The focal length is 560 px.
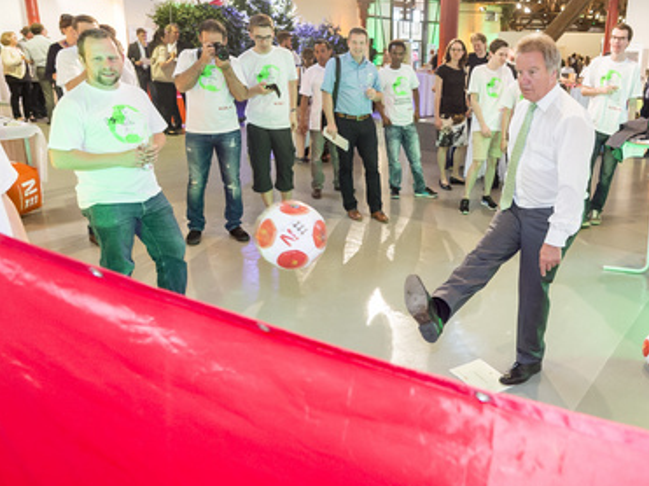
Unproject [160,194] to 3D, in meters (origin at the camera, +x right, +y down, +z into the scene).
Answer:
(-0.88, -0.29, 3.42)

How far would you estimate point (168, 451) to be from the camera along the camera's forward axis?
1.11 metres

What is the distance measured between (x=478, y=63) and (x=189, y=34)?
7.11 meters

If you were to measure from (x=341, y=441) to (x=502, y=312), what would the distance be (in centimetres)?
325

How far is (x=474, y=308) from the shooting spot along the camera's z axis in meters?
3.98

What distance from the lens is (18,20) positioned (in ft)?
63.5

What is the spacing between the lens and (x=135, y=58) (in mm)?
12867

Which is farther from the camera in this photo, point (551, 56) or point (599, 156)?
point (599, 156)

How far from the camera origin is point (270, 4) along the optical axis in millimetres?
12242

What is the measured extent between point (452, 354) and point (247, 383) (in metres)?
2.65

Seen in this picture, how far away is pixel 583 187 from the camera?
103 inches

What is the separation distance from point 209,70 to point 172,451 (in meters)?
4.29

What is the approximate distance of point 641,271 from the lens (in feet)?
14.2

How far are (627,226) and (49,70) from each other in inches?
414

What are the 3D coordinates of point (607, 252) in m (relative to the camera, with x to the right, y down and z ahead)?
(2.69, 0.10, 4.86)

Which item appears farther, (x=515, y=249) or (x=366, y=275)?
(x=366, y=275)

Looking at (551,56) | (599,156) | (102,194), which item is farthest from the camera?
(599,156)

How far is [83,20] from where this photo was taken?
185 inches

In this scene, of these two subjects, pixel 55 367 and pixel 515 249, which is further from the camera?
pixel 515 249

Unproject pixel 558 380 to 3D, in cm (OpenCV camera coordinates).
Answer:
(137, 79, 308)

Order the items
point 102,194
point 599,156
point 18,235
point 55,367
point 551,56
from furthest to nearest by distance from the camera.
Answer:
point 599,156
point 102,194
point 551,56
point 18,235
point 55,367

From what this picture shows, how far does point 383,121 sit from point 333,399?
5853 mm

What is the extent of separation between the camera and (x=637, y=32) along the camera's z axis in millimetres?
13409
